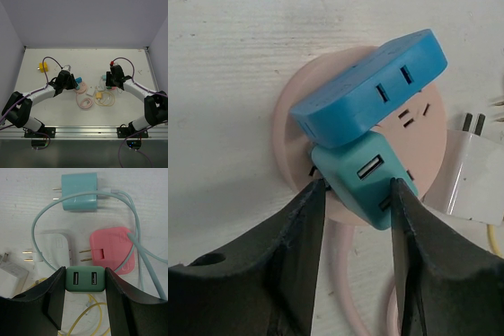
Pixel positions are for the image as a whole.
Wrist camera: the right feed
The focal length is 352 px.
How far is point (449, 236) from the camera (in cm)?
8.8
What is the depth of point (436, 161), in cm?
20.7
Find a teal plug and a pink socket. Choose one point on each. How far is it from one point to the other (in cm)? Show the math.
Teal plug: at (362, 173), depth ≈ 14.0 cm
Pink socket: at (285, 133), depth ≈ 17.1 cm
Difference in the image plane ≈ 4.1 cm
Depth difference = 17.1 - 14.0 = 3.1 cm
Total distance = √(difference in the image plane² + depth difference²) = √(4.1² + 3.1²) = 5.1 cm
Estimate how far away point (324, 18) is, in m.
0.20
